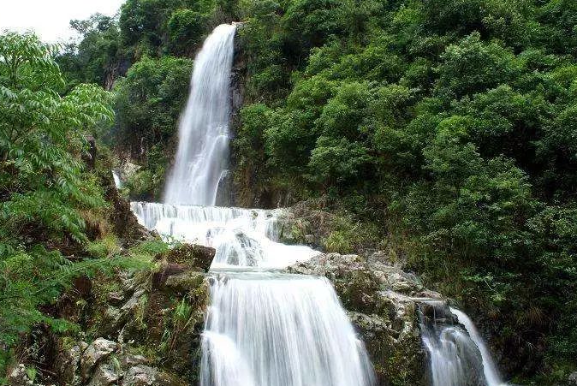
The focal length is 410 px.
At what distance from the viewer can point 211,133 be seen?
75.5 ft

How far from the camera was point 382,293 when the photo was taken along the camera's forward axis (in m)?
8.93

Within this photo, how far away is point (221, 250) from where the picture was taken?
472 inches

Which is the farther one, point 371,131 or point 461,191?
point 371,131

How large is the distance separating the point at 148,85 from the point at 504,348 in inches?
919

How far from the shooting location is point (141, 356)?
20.4 feet

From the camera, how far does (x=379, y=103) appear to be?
13.8m

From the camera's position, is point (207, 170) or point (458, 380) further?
point (207, 170)

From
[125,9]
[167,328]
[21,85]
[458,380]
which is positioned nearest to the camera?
[21,85]

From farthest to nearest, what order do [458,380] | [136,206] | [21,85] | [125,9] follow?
[125,9] > [136,206] > [458,380] > [21,85]

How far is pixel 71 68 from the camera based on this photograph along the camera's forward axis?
3636cm

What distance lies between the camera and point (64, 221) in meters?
3.82

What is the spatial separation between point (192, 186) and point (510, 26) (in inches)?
622

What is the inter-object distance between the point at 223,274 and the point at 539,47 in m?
13.5

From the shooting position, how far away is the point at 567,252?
9.36 m

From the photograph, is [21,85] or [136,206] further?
[136,206]

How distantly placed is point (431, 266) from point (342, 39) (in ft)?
39.3

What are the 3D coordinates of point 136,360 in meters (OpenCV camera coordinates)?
(-2.24, 2.48, 6.08)

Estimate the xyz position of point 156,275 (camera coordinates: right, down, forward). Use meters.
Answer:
(-2.29, 1.42, 7.14)

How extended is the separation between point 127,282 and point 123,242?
180 cm

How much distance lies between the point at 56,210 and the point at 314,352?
5319mm

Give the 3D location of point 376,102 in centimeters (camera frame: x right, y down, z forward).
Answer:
(292, -302, 1382)

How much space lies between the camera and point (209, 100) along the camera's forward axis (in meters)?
23.8
